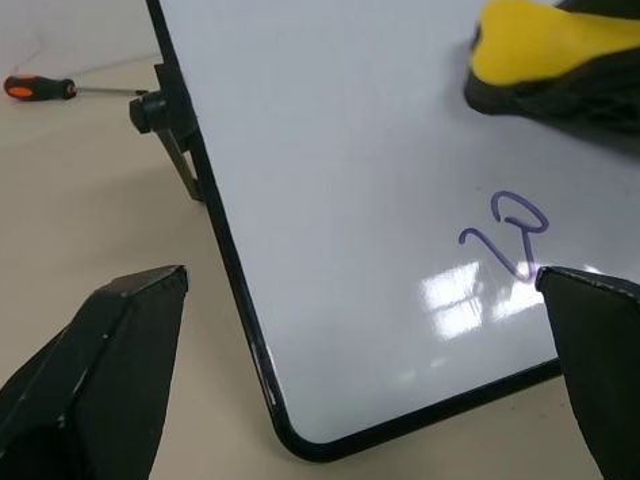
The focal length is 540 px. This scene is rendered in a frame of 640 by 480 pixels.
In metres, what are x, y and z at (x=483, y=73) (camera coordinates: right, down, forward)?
(0.058, -0.059, 0.189)

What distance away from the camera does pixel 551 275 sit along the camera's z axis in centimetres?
10.1

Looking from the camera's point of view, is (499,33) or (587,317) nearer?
(587,317)

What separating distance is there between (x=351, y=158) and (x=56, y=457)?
14.7 cm

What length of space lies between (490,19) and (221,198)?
115 mm

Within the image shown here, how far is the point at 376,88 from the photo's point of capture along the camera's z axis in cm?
20.0

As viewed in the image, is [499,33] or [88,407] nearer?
[88,407]

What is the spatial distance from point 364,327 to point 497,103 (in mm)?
95

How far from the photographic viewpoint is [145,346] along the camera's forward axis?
8.0cm

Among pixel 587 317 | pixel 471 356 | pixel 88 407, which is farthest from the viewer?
pixel 471 356

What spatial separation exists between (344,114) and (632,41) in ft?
0.331

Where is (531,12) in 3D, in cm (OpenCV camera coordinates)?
(7.4, -8.0, 18.5)

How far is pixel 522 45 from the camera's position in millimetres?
184

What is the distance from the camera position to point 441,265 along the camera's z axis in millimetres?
176

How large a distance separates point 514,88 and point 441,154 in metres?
0.035

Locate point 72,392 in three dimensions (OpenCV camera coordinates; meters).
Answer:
(-0.029, 0.018, 0.062)

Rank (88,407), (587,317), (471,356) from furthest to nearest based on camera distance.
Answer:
(471,356) → (587,317) → (88,407)

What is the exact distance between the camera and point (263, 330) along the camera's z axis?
0.170 metres

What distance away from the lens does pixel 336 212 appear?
0.603ft

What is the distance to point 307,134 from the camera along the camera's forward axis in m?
0.194

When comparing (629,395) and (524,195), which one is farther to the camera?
(524,195)

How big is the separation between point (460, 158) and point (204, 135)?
9.1cm

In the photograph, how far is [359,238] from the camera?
18.0cm
